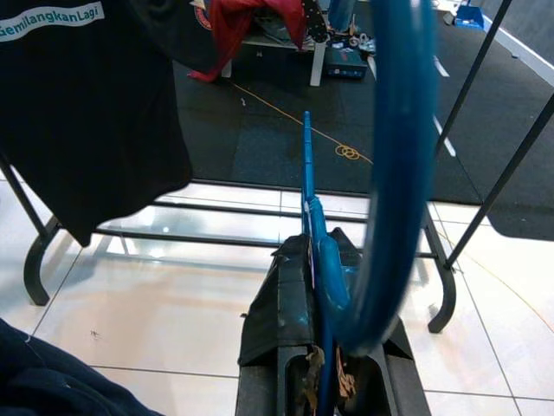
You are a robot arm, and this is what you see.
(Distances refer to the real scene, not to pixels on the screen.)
So how far is the spot at pixel (267, 367) from the spot at pixel (454, 374)?

roughly 90.5 cm

Okay, the spot at pixel (529, 238) versus the spot at pixel (79, 29): which one's closer to the camera?

the spot at pixel (79, 29)

does the spot at pixel (39, 227) sit further than 190 cm away from the lens
True or false?

false

Check which of the spot at pixel (61, 248) and the spot at pixel (454, 374) is farther from the camera.

the spot at pixel (61, 248)

Where along the depth axis is the spot at pixel (130, 273), counting from the camera?

roughly 90.6 cm

What distance is the spot at pixel (267, 367) from the camera at?

roughly 6.3 cm

